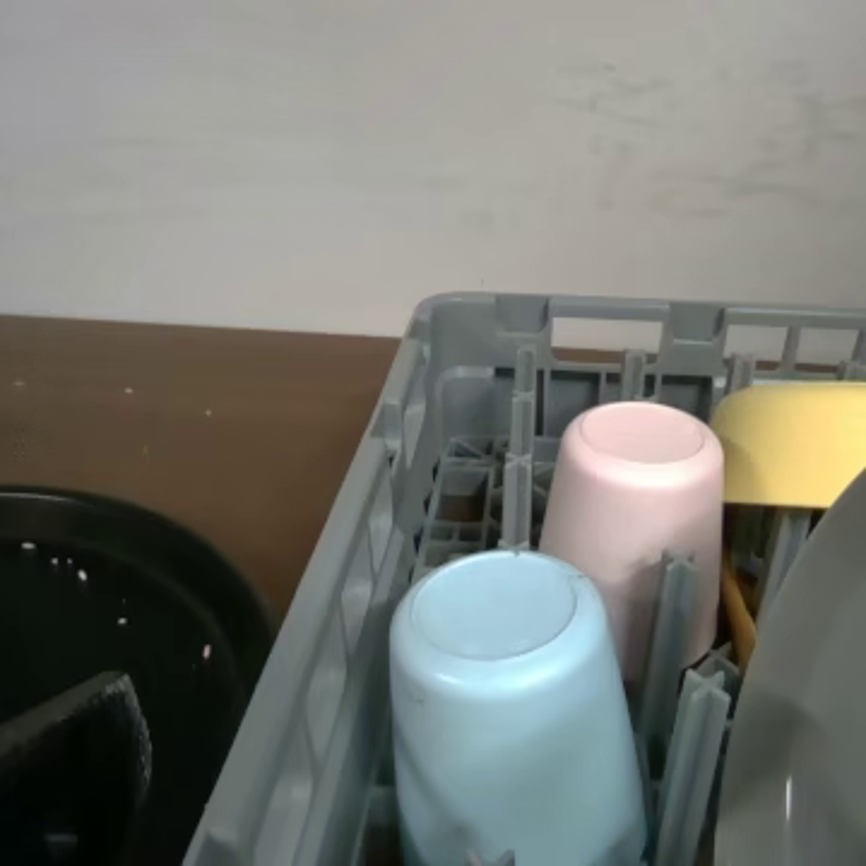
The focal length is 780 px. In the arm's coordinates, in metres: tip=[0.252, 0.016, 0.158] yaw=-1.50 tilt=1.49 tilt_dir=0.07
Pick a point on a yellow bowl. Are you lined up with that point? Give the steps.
Yellow bowl: pixel (804, 431)
Spot straight below the gripper: below the picture
Gap right in the picture ~ 0.111 m
Gap up in the picture ~ 0.193 m
Picture right, in the arm's axes = (cos(yaw), sin(yaw)) = (cos(-1.50), sin(-1.50)) = (0.071, -0.997)
Picture up, in the arm's axes = (-sin(yaw), cos(yaw)) = (0.997, 0.071)
Move = gap right * picture right + gap up * picture up = 0.111 * (0.071, -0.997) + 0.193 * (0.997, 0.071) = (0.200, -0.097) m
New position = tip + move = (0.252, 0.016) + (0.200, -0.097) = (0.452, -0.081) m
Length of the move = sqrt(0.200**2 + (-0.097)**2) = 0.222 m
Lined up (within 0.02 m)? 0.222 >= 0.02, so no
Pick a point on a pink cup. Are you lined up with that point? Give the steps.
Pink cup: pixel (633, 508)
Spot straight below the gripper: below the picture
Gap right in the picture ~ 0.042 m
Gap up in the picture ~ 0.152 m
Picture right, in the arm's axes = (cos(yaw), sin(yaw)) = (cos(-1.50), sin(-1.50)) = (0.071, -0.997)
Picture up, in the arm's axes = (-sin(yaw), cos(yaw)) = (0.997, 0.071)
Move = gap right * picture right + gap up * picture up = 0.042 * (0.071, -0.997) + 0.152 * (0.997, 0.071) = (0.155, -0.031) m
New position = tip + move = (0.252, 0.016) + (0.155, -0.031) = (0.407, -0.015) m
Length of the move = sqrt(0.155**2 + (-0.031)**2) = 0.158 m
Lined up (within 0.02 m)? 0.158 >= 0.02, so no
